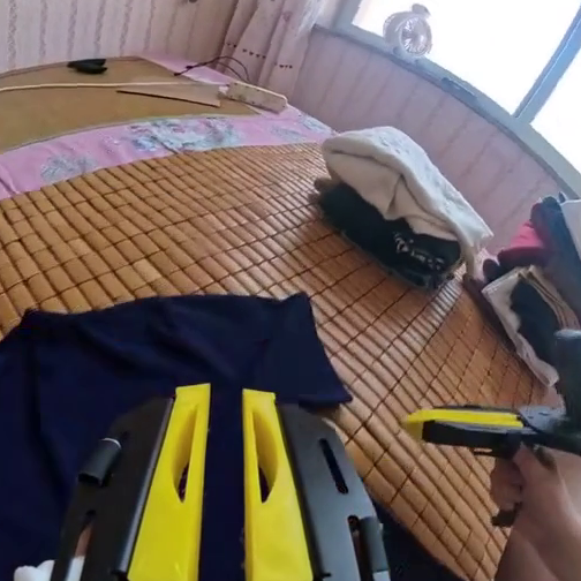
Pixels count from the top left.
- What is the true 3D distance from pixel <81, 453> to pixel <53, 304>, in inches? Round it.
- Somewhere around 8 inches.
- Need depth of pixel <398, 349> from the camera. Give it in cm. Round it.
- 53 centimetres from the camera.
